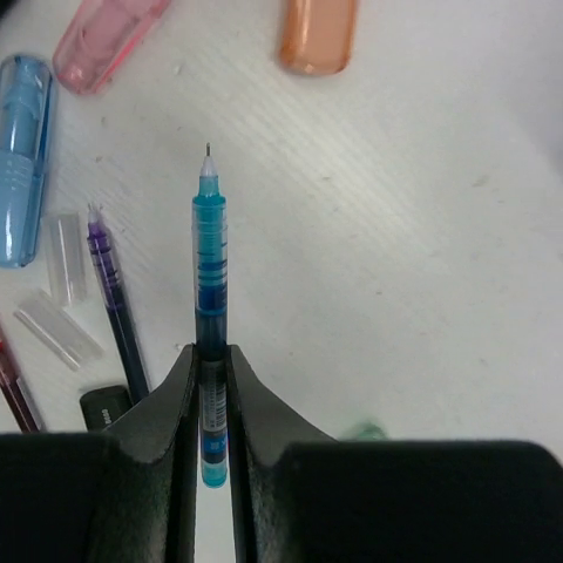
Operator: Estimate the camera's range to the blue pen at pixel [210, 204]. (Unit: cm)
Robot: About 11.7 centimeters
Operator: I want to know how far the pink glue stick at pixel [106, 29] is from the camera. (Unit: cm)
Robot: About 17.1 centimeters
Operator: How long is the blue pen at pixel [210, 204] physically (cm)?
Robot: About 13.5 centimeters
